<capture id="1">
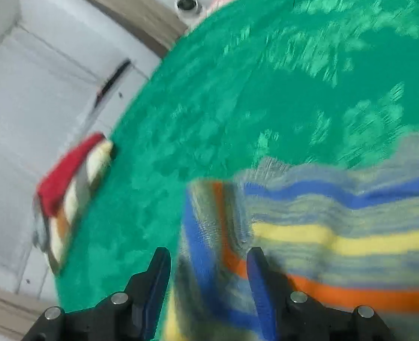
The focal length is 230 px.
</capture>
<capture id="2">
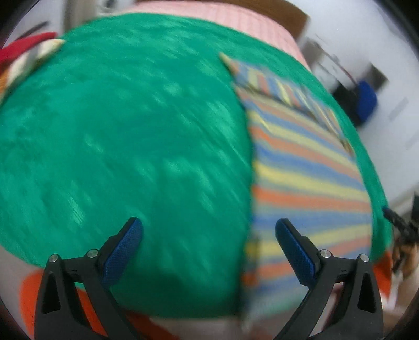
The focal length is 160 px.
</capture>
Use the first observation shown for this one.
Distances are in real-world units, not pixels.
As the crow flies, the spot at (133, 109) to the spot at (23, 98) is 1.931 meters.
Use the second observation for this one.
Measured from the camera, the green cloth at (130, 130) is 0.148 meters away.
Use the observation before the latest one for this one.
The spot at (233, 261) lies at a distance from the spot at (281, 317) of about 0.067 meters.
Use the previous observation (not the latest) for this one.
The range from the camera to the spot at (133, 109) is 0.719 meters.
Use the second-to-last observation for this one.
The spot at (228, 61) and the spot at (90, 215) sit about 0.446 meters from each other.
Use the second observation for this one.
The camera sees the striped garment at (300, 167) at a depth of 0.196 meters.
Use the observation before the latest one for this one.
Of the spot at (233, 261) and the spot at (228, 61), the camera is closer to the spot at (233, 261).
